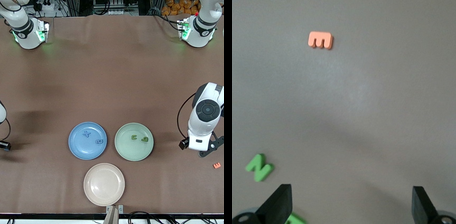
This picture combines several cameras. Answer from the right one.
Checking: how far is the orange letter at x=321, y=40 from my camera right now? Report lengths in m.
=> 0.278m
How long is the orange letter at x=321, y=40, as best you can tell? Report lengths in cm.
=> 3.4cm
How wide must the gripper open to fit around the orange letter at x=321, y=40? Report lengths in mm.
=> 22mm
